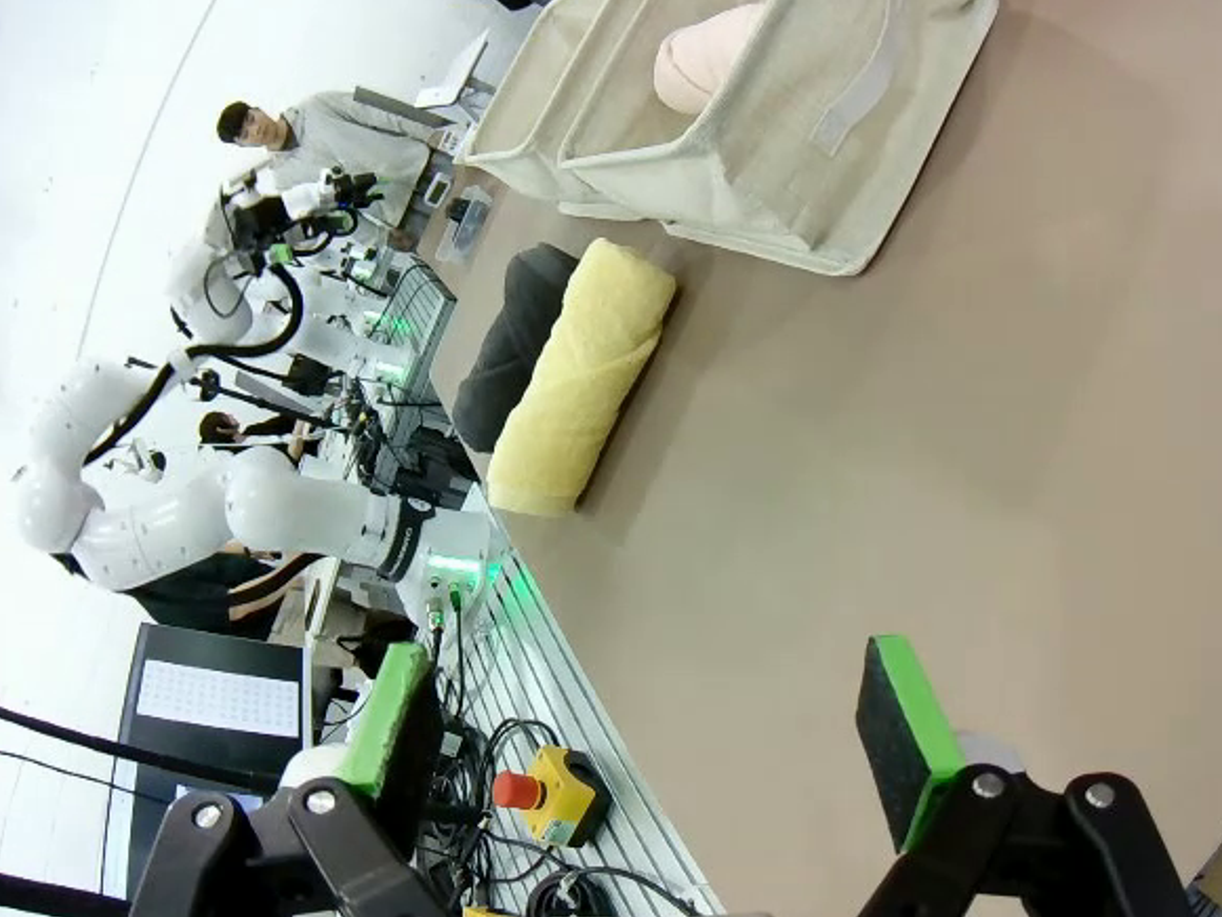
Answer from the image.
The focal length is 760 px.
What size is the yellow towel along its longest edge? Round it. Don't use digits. eight inches
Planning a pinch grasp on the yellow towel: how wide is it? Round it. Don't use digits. three inches
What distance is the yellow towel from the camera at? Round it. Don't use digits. twenty-two inches
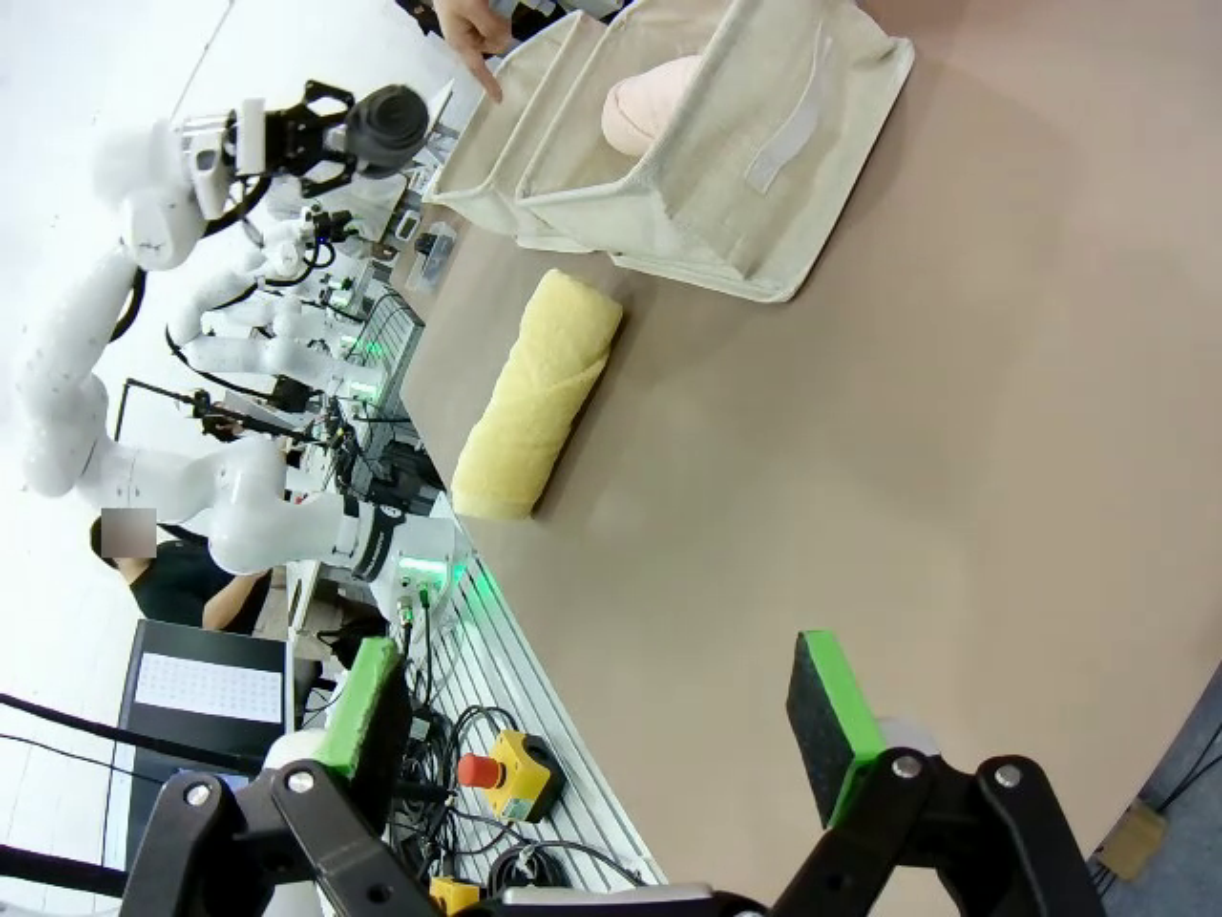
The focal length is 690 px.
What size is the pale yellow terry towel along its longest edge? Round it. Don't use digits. eight inches
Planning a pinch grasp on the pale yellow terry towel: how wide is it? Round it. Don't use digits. three inches
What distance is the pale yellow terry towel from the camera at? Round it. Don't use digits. twenty-two inches
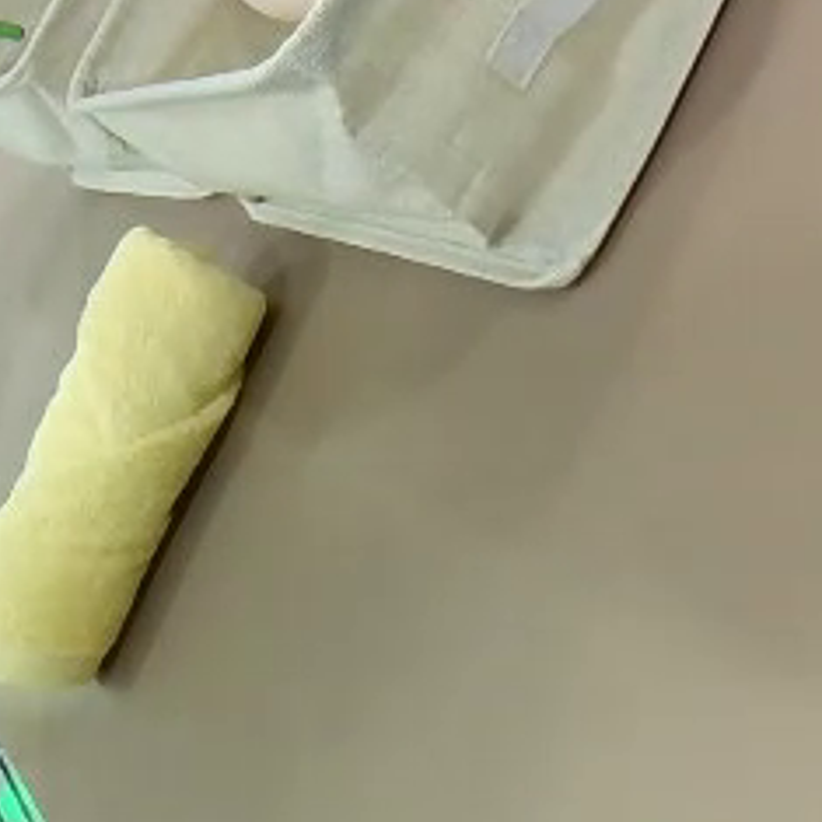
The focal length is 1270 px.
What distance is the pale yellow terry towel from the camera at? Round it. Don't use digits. twenty-two inches
